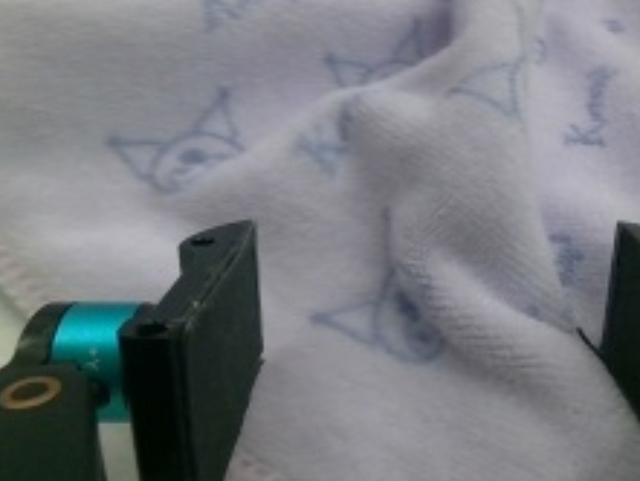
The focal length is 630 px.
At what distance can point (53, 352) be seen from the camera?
77 millimetres

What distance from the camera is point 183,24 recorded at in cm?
13.1

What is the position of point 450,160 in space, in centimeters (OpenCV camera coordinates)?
(2.3, -1.4, 10.8)

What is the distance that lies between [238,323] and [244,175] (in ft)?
0.14

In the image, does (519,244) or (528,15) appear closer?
(519,244)

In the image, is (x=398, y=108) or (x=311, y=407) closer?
(x=311, y=407)

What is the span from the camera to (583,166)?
14.0 cm

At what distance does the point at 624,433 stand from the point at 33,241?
0.09 m

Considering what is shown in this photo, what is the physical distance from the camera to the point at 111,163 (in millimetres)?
118

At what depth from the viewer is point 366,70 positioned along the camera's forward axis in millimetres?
155

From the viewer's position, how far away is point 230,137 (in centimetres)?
13.1

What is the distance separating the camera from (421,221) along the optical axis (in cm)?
10.5

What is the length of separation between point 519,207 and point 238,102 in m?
0.07

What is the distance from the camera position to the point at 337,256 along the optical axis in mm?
110

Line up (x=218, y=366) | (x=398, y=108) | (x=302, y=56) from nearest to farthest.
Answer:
(x=218, y=366) < (x=398, y=108) < (x=302, y=56)

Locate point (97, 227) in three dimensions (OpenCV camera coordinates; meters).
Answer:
(-0.036, -0.002, 0.106)

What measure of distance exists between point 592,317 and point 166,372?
0.08m

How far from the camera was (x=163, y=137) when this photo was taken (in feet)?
0.41

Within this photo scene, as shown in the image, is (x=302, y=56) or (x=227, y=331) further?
(x=302, y=56)

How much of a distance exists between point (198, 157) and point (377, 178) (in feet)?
0.12

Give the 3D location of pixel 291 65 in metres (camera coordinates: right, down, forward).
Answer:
(-0.006, -0.040, 0.146)

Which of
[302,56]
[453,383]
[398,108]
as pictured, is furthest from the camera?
[302,56]

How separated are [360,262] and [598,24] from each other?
11.5 cm
